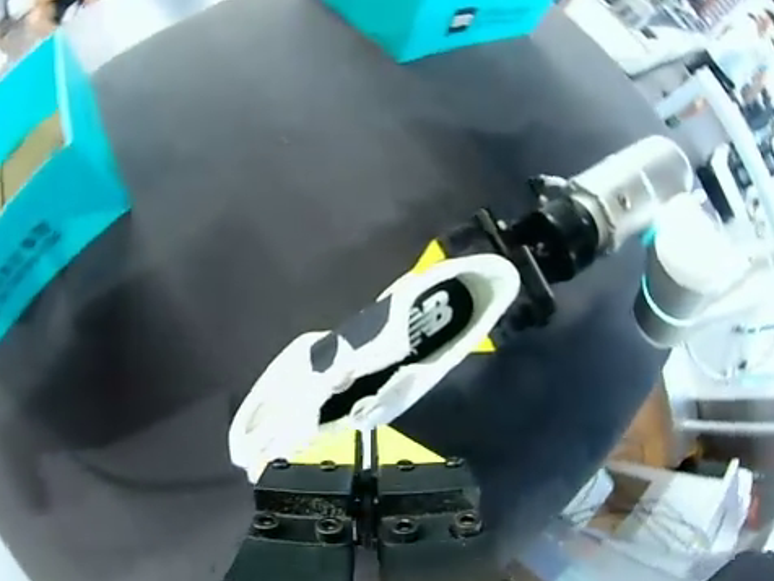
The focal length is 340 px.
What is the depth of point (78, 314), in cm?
29.7
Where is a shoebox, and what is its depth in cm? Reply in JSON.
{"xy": [415, 21], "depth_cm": 34.0}
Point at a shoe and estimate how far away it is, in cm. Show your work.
Pixel: (350, 376)
Endpoints: (348, 321), (401, 412)
Size in pixels = sqrt((401 - 348)^2 + (412 - 321)^2) = 105 px
Real size ≈ 8.6 cm
Distance = focal length * real size / size in pixels = 340 * 8.6 / 105 = 27.8 cm
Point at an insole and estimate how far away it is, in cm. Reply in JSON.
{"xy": [441, 314], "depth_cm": 31.7}
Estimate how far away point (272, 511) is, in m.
0.072
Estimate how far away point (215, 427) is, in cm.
30.8
